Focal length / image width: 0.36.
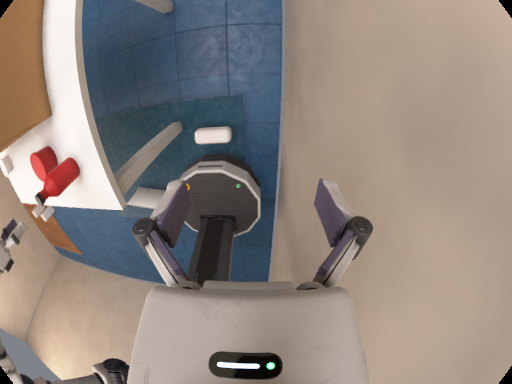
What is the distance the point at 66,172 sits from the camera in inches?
13.55

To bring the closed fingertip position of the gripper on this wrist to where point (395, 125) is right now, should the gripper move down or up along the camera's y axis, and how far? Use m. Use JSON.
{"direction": "up", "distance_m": 0.080}

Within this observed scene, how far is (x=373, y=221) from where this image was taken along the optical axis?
0.756 feet

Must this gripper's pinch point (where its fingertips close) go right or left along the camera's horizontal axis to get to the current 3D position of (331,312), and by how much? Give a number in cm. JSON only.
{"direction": "right", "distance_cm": 2.5}

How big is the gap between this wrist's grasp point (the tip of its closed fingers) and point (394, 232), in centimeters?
18.5

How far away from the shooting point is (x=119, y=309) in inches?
79.57

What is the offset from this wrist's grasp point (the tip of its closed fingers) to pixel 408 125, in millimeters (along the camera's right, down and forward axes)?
(171, -73, 12)

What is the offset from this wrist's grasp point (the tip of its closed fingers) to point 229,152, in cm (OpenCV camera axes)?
(-16.7, -25.4, 103.5)

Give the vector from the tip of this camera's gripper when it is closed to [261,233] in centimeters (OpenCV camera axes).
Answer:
(5.3, 37.9, 153.9)

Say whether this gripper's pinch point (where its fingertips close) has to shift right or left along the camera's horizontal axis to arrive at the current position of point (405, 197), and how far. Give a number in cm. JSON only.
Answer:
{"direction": "right", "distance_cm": 17.2}

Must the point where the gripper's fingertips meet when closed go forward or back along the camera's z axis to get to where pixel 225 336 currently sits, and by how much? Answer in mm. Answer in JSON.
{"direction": "back", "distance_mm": 96}

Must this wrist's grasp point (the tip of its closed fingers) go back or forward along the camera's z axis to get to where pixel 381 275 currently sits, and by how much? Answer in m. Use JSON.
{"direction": "forward", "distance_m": 0.059}

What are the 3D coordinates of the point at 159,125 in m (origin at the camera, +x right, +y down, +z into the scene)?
(-0.621, -0.428, 1.037)

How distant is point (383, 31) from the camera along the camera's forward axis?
0.137m

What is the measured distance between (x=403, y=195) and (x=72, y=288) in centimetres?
465.6

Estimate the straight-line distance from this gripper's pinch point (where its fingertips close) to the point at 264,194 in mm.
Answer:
1270

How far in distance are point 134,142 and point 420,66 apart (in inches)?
56.85

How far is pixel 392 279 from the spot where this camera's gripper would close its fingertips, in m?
0.208

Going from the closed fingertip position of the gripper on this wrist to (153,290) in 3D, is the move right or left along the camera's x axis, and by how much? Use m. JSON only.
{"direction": "left", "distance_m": 0.032}

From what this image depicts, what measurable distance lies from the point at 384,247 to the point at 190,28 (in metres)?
1.225
